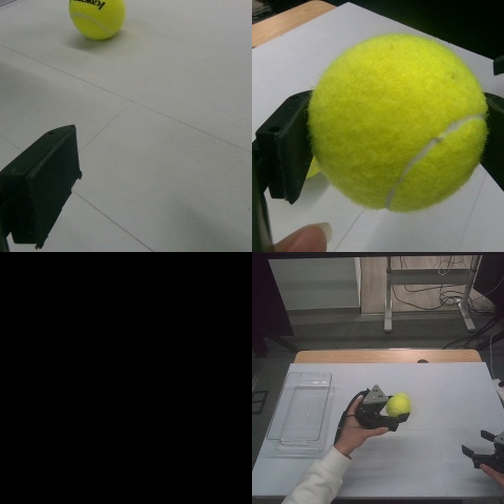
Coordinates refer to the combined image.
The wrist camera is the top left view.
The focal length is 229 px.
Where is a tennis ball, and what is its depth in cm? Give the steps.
Location: (97, 17)
Opposite edges: (71, 19), (124, 19)
Size in pixels = 124 - 71 = 53 px
Actual size ≈ 6.1 cm
Distance = focal length · actual size / size in pixels = 229 · 6.1 / 53 = 26.4 cm
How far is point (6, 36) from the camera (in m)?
0.323
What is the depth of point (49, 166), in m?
0.073
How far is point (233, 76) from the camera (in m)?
0.228
